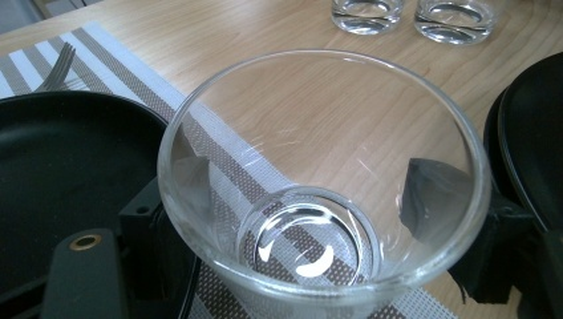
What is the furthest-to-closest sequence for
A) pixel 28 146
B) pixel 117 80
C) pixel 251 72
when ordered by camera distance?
pixel 117 80 → pixel 28 146 → pixel 251 72

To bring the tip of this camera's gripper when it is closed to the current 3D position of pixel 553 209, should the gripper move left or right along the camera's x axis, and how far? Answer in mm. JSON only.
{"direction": "right", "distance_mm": 95}

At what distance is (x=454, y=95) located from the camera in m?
0.202

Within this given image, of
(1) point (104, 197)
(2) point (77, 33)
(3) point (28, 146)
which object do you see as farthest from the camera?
(2) point (77, 33)

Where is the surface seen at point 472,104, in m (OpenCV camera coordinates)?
(0.131, -0.038, 0.196)

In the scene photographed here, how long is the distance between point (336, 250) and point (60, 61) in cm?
24.7

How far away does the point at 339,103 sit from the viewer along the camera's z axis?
0.092 metres

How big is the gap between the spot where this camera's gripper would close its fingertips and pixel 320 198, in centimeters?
1.2

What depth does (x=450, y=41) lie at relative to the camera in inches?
9.54

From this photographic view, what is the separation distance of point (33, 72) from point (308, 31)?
24.3 cm

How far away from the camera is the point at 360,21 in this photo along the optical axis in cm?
25.6

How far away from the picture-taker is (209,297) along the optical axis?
0.411 feet

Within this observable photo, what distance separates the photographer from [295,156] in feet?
0.352

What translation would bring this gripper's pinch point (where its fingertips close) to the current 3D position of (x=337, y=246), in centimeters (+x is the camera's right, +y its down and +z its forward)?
(1.3, 2.8, 0.2)

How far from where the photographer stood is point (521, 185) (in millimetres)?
110

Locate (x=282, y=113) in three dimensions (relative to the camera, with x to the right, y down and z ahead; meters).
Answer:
(0.000, -0.015, 0.097)

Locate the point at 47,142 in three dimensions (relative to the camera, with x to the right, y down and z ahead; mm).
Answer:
(-141, -10, 173)

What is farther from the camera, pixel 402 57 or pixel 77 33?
pixel 77 33

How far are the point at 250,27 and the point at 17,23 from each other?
1.568 m

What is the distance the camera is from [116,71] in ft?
0.789

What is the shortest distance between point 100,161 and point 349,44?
0.210 meters

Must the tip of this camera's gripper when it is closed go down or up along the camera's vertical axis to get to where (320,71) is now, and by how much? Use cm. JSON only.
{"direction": "up", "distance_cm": 3.4}

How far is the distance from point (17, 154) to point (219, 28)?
0.192 metres

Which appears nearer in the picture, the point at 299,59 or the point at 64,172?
the point at 299,59

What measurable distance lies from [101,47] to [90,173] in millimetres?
166

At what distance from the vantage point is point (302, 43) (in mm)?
255

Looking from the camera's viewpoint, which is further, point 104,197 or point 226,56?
point 226,56
